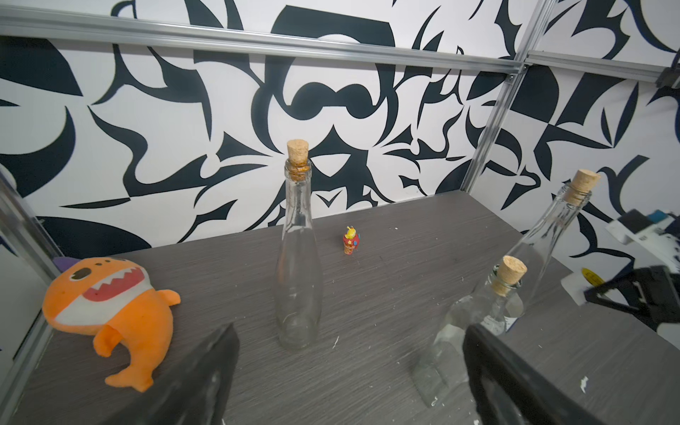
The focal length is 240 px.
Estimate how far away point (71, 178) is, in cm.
43.2
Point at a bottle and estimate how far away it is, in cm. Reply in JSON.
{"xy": [440, 370], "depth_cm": 32.7}
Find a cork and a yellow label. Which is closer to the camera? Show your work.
Cork: at (511, 272), depth: about 23.9 cm
Yellow label: at (596, 282), depth: about 38.2 cm
Depths: 23.9 < 38.2
Closer to the camera: cork
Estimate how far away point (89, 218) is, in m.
0.478
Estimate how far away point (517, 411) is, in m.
0.073
